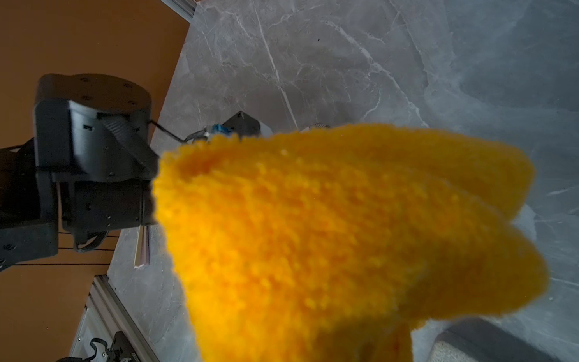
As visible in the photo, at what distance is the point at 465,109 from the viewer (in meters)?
0.263

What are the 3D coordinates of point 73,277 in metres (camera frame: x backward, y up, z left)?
(-0.664, -0.228, 0.551)

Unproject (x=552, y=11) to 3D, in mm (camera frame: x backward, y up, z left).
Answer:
(-236, 143, -239)

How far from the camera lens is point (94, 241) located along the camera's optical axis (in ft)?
0.783

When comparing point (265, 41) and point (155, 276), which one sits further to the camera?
point (155, 276)

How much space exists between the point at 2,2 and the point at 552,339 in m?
0.898

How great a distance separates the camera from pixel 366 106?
0.328 meters

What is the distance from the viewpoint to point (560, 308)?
0.652ft

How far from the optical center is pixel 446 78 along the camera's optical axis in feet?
0.916

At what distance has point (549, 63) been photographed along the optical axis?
23.0 cm

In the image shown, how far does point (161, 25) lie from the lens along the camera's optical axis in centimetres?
68.6

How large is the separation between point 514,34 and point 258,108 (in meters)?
0.336

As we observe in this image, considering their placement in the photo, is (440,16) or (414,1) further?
(414,1)

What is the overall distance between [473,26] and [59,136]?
1.259 ft

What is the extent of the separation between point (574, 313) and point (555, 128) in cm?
13.4

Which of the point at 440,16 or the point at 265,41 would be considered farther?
the point at 265,41

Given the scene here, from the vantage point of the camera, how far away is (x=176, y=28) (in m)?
0.715

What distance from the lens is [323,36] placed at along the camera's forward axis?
39.6cm

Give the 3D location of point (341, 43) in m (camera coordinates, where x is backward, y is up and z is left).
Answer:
(-0.373, 0.184, -0.074)

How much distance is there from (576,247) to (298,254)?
0.267 m

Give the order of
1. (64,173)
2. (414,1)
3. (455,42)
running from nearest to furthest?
(64,173) → (455,42) → (414,1)

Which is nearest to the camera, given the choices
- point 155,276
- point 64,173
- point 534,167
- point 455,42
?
point 64,173

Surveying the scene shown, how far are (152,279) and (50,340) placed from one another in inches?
15.40
